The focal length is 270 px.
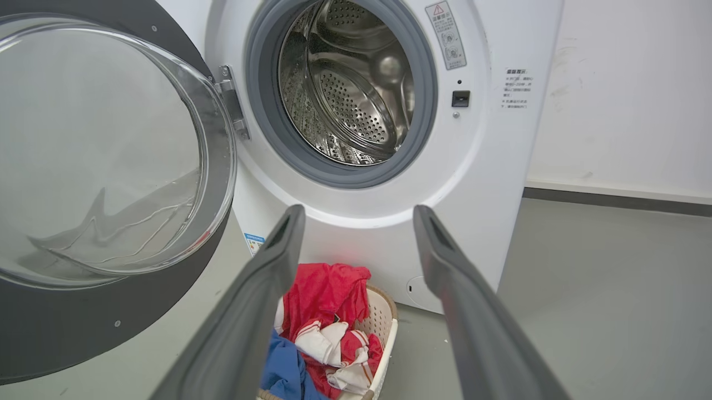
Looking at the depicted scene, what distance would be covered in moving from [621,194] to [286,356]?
3.529ft

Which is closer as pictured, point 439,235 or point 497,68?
point 439,235

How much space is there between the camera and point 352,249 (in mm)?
588

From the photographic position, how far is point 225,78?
508mm

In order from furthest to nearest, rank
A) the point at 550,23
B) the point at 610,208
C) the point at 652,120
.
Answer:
the point at 610,208 > the point at 652,120 > the point at 550,23

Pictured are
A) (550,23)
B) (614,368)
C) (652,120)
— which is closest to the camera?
(550,23)

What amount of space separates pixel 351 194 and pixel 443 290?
0.455m

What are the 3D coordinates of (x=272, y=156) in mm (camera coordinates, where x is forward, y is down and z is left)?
(568, -84, 166)

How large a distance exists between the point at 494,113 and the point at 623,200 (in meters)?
0.861

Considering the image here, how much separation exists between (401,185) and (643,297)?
2.121 feet

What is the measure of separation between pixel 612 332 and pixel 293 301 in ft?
2.168

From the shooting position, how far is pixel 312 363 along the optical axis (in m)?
0.500

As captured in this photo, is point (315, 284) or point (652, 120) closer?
point (315, 284)

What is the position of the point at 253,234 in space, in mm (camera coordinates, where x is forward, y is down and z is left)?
(709, 95, 258)

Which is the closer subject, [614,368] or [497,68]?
[497,68]

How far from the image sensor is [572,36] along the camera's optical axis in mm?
714

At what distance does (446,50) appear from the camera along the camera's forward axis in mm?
351

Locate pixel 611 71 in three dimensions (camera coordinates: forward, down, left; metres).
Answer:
(0.714, -0.341, -0.702)

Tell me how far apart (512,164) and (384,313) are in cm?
34.6

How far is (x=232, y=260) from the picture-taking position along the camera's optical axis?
861mm

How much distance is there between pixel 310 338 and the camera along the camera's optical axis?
1.652ft

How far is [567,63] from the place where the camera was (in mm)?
748

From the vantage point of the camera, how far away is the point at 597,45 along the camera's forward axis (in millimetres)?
701
